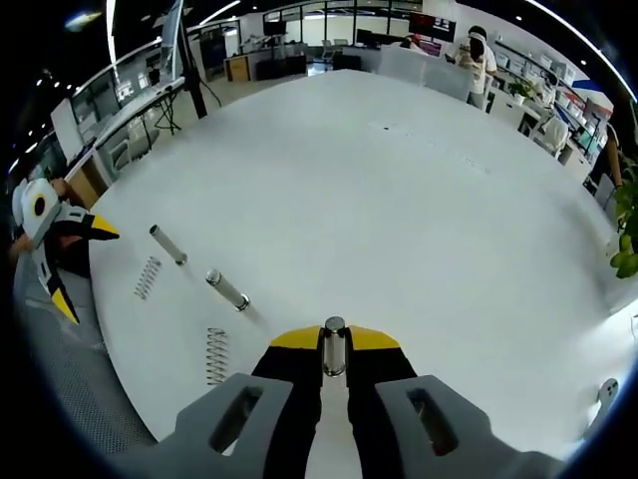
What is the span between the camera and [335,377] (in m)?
0.136

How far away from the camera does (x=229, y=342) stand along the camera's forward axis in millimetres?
151

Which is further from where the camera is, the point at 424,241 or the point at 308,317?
the point at 424,241

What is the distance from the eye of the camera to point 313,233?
0.220 meters

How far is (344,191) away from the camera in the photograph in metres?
0.259

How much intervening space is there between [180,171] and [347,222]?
0.321 m

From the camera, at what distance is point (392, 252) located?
205 millimetres

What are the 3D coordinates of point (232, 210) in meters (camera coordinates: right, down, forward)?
(-0.117, -0.031, 0.243)

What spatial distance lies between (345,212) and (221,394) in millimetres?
213

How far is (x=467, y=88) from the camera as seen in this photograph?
607 millimetres

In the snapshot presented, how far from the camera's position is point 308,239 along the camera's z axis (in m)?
0.216

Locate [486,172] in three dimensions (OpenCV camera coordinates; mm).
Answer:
(305, -120, 305)

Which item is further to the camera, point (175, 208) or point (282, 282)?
point (175, 208)

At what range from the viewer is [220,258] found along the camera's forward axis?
0.659 feet

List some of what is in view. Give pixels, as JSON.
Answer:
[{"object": "end pin", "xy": [334, 351]}]

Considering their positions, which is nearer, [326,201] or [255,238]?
[255,238]

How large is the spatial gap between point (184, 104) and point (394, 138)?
4.562 meters

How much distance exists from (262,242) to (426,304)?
0.173 metres
